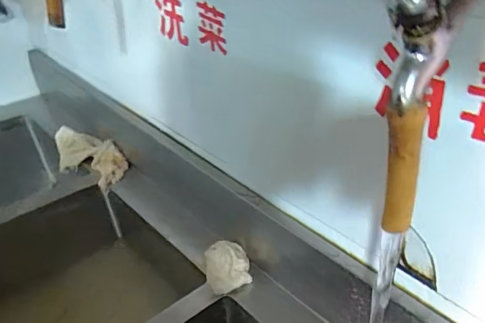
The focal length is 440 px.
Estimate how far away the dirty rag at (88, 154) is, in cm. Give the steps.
Edges: (54, 134), (128, 170)
Physical span: about 18.9 cm
Span in the image = sqrt((128 - 54)^2 + (170 - 134)^2) = 82 px
Depth = focal length * physical span / span in the image = 440 * 18.9 / 82 = 101.4 cm
